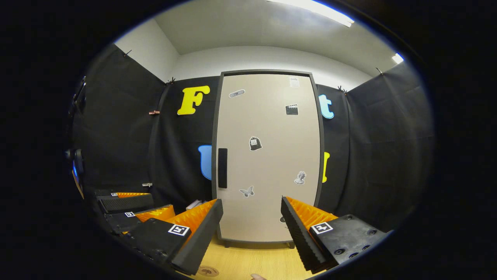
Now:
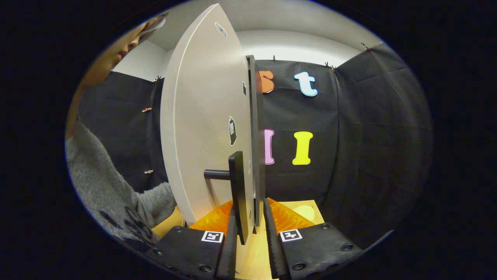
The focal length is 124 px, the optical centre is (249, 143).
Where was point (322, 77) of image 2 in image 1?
[336, 100]
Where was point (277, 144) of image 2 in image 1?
hidden
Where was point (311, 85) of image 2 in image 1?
[329, 108]
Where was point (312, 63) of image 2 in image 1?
[328, 86]
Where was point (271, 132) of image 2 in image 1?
hidden
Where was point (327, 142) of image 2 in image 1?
[339, 161]
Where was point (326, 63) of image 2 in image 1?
[339, 87]
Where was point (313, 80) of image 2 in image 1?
[330, 103]
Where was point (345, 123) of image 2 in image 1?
[355, 143]
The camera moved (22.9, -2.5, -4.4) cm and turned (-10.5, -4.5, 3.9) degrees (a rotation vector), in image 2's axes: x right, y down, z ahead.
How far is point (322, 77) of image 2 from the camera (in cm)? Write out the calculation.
In image 1: (336, 100)
Lens distortion: too large to triangulate
Estimated depth ≈ 76.1 cm
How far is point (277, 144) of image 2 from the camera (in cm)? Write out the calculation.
In image 1: hidden, so can't triangulate
Estimated depth ≈ 86.1 cm
